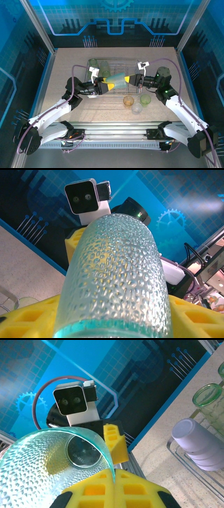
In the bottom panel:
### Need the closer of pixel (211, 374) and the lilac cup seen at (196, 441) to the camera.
Going with the lilac cup seen at (196, 441).

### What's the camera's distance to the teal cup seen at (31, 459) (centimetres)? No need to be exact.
Depth: 12 centimetres.

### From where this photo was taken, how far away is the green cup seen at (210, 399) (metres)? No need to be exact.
It's about 0.29 metres away.

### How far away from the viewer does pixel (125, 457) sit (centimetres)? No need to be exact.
16 centimetres, roughly.

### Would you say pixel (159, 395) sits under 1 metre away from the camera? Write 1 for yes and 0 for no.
1

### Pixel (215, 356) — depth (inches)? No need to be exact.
Around 25 inches.

